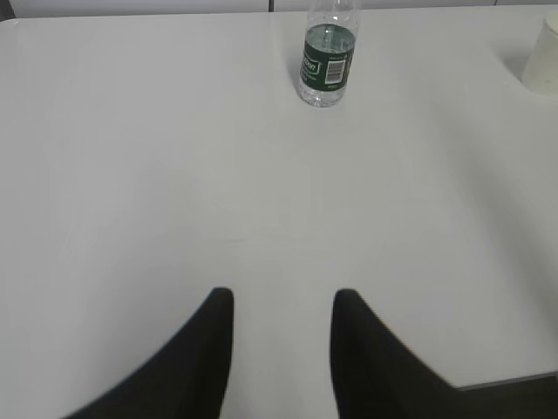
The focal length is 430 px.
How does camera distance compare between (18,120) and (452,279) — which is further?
(18,120)

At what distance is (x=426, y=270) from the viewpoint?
0.388 metres

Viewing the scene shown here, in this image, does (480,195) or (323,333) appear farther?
(480,195)

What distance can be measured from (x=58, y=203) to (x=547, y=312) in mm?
450

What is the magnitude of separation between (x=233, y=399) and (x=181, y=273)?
0.112 meters

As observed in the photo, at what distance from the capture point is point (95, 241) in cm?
38.8

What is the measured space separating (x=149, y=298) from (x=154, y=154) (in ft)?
0.560

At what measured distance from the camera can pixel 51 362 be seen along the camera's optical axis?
1.047 feet

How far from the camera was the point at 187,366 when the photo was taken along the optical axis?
0.261 feet

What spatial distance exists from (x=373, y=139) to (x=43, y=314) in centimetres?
37.1

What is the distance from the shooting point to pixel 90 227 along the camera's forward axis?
1.305 ft

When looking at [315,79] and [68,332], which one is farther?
[315,79]

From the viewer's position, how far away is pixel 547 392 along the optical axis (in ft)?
1.071

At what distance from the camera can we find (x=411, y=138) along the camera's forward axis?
19.82 inches

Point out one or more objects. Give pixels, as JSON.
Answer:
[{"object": "Yibao mineral water", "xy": [327, 53]}]

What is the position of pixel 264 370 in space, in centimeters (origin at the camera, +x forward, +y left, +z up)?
(32.4, 1.1, -13.2)

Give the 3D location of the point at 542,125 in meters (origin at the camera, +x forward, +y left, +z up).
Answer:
(0.532, -0.324, 0.085)

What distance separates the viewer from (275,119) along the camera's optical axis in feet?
1.683
